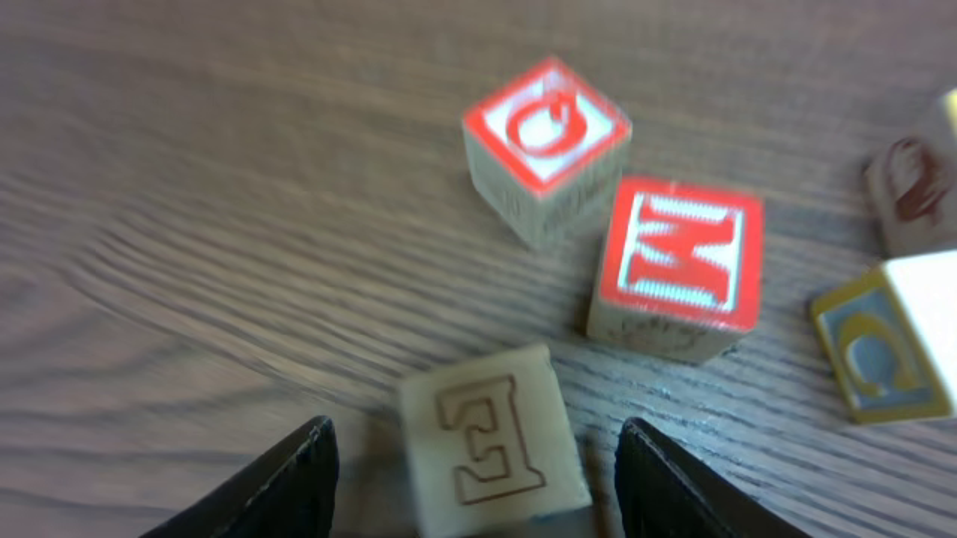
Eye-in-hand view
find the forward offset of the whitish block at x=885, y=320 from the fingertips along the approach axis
approximately 0.012 m

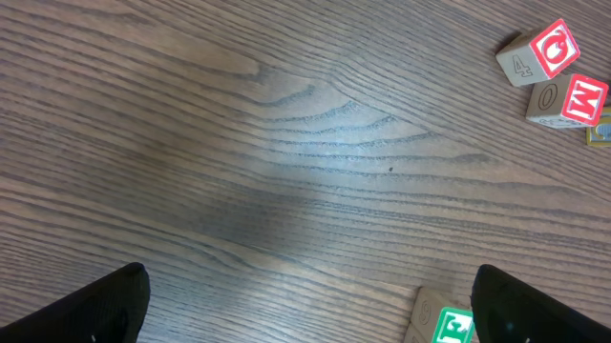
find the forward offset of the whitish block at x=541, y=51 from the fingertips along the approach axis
approximately 0.150 m

